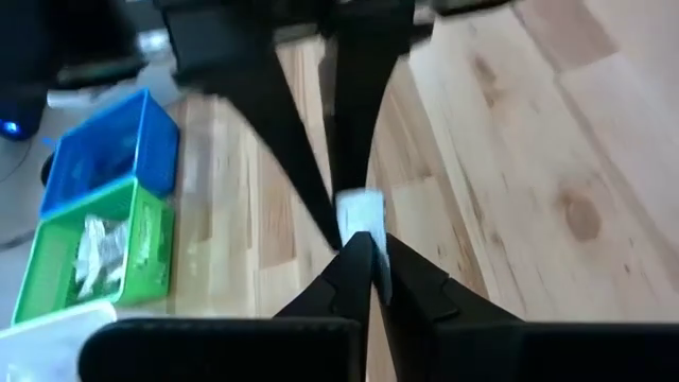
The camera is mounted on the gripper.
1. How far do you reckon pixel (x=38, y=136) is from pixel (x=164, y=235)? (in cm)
335.1
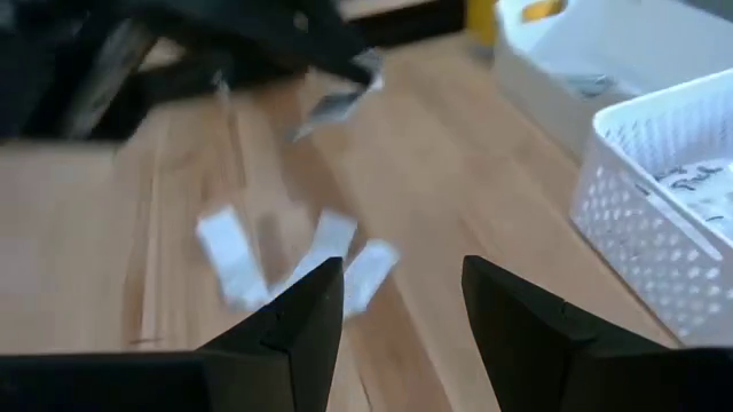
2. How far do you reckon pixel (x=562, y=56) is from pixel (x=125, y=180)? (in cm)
48.1
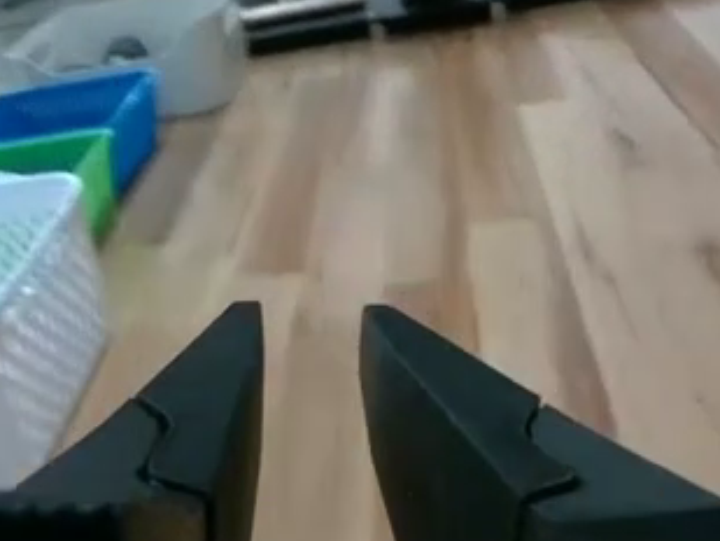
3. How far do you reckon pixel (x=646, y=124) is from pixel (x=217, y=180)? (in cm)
27.6
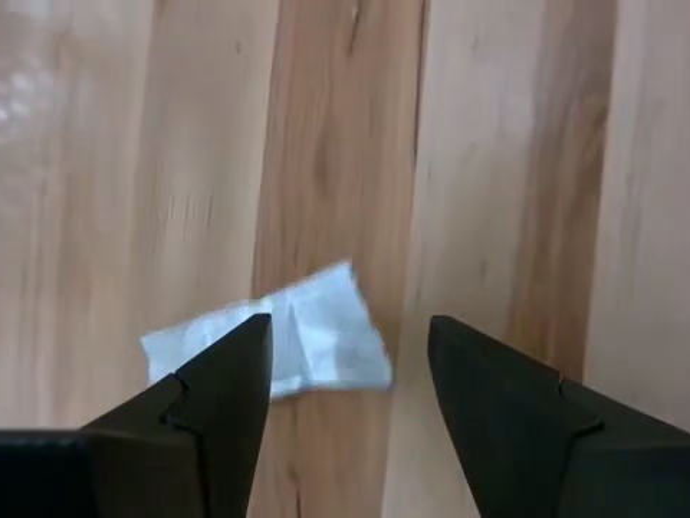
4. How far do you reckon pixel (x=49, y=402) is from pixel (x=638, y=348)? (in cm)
17.4
